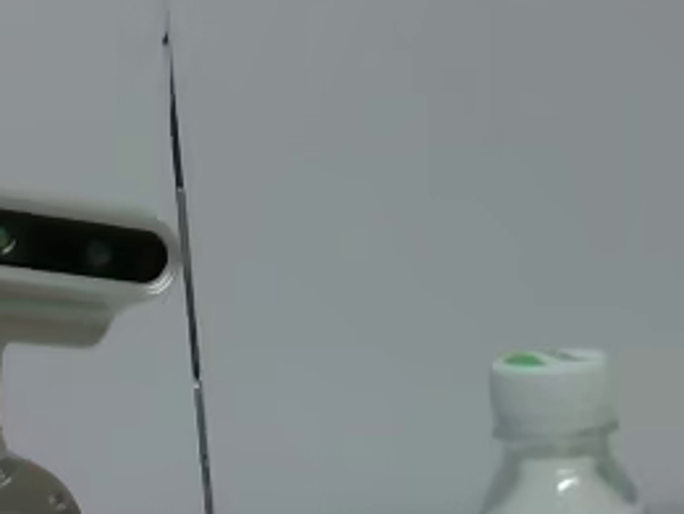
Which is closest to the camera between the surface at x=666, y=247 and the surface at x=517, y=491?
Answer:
The surface at x=517, y=491 is nearer the lens.
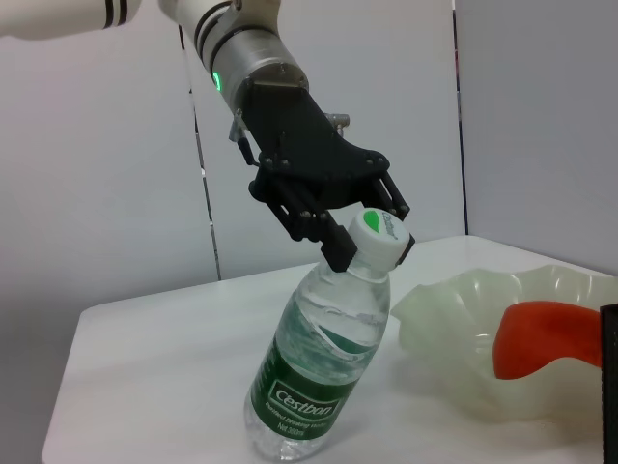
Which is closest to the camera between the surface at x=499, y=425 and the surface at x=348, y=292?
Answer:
The surface at x=348, y=292 is nearer the lens.
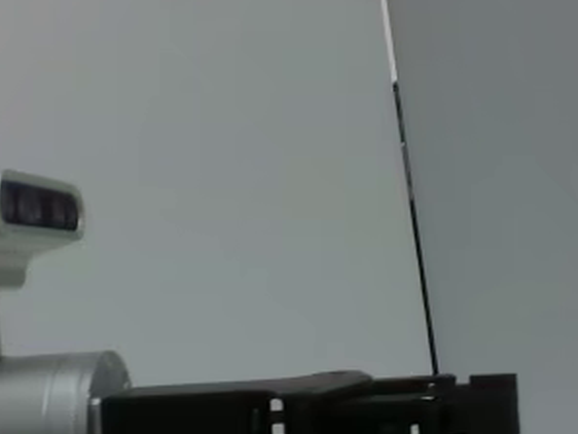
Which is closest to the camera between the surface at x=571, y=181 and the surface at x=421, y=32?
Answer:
The surface at x=571, y=181 is nearer the lens.
